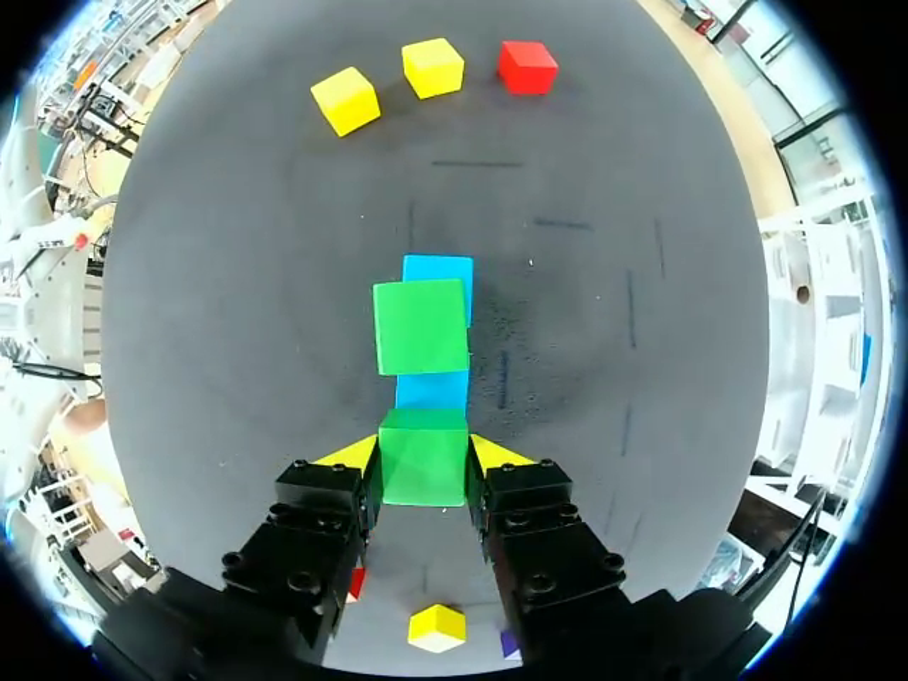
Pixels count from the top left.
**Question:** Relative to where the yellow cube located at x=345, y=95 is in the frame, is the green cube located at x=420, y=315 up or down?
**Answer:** down

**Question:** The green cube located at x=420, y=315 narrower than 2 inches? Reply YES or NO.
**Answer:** YES

